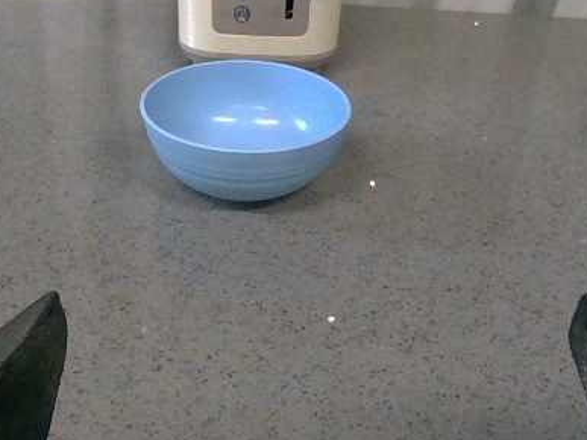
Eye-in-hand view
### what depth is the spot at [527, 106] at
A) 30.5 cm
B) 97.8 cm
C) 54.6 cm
C

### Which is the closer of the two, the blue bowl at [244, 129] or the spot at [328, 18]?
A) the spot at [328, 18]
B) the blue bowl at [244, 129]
B

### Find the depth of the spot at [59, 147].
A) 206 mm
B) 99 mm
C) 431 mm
C

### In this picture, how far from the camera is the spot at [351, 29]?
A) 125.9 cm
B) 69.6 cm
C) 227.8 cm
B

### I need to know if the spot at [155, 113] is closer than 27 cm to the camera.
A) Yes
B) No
B

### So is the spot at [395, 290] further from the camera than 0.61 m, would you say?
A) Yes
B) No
B

